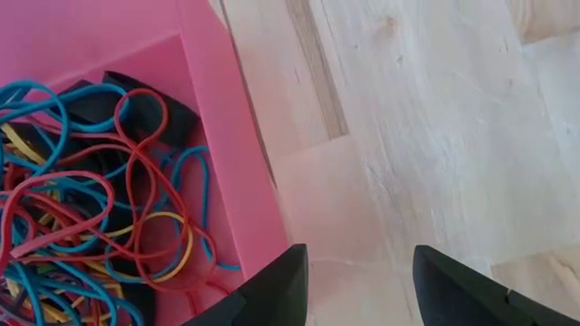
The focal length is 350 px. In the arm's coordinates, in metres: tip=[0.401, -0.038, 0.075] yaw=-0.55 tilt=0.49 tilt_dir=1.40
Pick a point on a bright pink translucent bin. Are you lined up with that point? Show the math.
Bright pink translucent bin: at (55, 41)
Going straight down, the gripper lands at: (376, 251)
Offset right in the image ≈ -0.178 m
Offset up in the image ≈ 0.117 m
Image right, in the arm's axes = (cos(yaw), sin(yaw)) = (cos(-0.55), sin(-0.55)) = (0.853, -0.523)
Image up, in the arm's axes = (-sin(yaw), cos(yaw)) = (0.523, 0.853)
Move = offset right · image right + offset up · image up = -0.178 · (0.853, -0.523) + 0.117 · (0.523, 0.853) = (-0.091, 0.193) m
Goal = tip + move = (0.401, -0.038) + (-0.091, 0.193) = (0.310, 0.155) m
Length of the move = √((-0.091)² + 0.193²) = 0.213 m
Lined up (within 0.02 m)? 0.213 ≥ 0.02, so no
